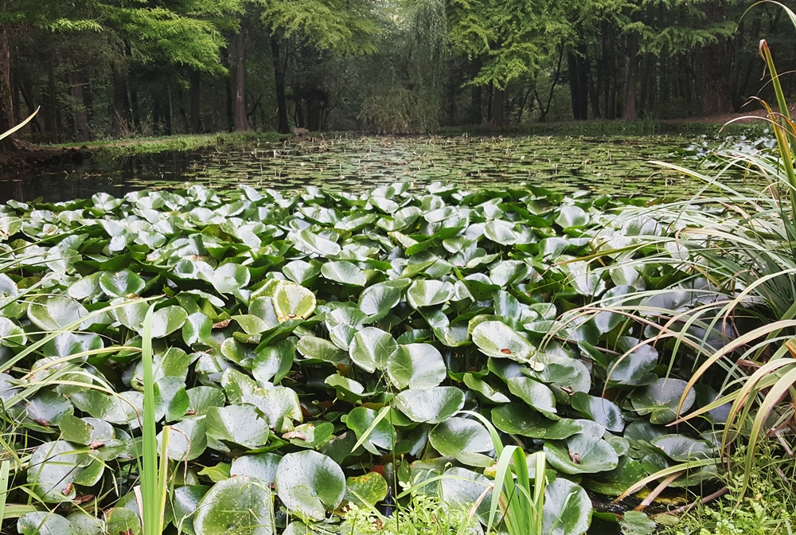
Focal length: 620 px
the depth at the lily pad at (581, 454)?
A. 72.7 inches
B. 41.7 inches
A.
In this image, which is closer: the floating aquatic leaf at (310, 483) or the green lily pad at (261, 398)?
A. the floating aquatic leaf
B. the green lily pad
A.
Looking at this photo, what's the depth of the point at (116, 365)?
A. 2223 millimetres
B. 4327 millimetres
A.
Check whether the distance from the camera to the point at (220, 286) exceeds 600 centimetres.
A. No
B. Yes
A.
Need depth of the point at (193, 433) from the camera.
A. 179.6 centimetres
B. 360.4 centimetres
A.
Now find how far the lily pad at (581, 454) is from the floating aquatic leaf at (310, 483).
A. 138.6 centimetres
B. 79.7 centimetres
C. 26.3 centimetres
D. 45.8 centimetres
B.
